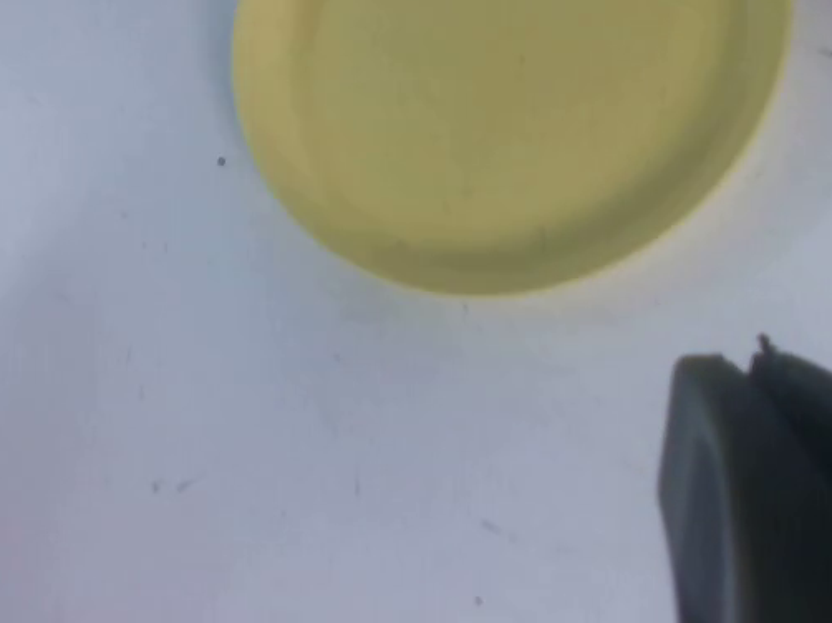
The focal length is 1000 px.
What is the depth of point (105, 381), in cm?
40.1
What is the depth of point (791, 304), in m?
0.32
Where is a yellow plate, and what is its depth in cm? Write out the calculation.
Location: (511, 33)
Opposite edges: (234, 60), (781, 60)
Size in pixels = 781 - 234 = 547 px
Physical size: about 20.2 cm
Depth = focal length * physical size / size in pixels = 1000 * 20.2 / 547 = 36.9 cm
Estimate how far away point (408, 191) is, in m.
0.37
